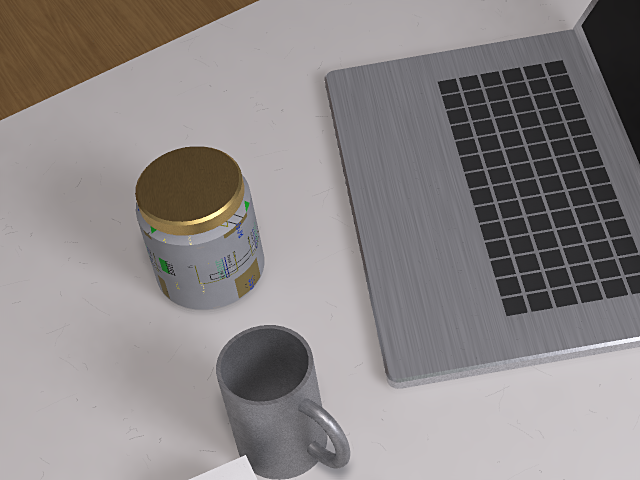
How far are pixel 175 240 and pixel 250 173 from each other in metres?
0.173

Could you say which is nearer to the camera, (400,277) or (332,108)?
(400,277)

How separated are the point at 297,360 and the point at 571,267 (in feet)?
0.771

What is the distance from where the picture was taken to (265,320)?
1017mm

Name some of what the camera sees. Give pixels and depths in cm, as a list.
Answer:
- jar (199,227): 95.7 cm

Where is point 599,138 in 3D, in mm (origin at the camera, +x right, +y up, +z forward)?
(231, 84, 1089)

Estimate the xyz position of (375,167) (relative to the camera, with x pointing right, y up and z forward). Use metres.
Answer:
(0.046, 0.060, 1.094)

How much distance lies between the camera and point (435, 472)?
91.4 cm

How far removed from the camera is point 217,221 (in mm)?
960

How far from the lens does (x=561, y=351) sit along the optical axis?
955 millimetres

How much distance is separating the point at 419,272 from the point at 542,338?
11.1cm

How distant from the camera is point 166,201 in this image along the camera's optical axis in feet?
3.176

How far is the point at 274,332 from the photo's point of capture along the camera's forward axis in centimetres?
89.6

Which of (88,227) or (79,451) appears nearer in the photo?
(79,451)

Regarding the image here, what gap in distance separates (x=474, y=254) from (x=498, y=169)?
92mm

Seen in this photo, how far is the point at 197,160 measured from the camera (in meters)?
0.992

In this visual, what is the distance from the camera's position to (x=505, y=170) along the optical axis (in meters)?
1.075
